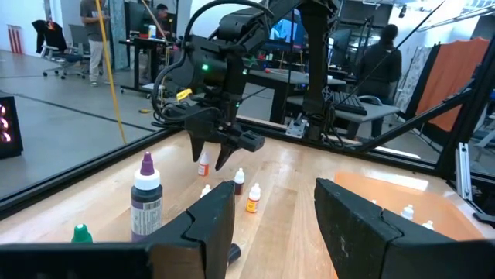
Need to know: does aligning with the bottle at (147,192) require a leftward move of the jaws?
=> yes
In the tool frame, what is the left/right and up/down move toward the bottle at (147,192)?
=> 12.4 centimeters to the left / 9.1 centimeters down.
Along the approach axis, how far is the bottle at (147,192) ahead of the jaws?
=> About 14.4 centimeters.
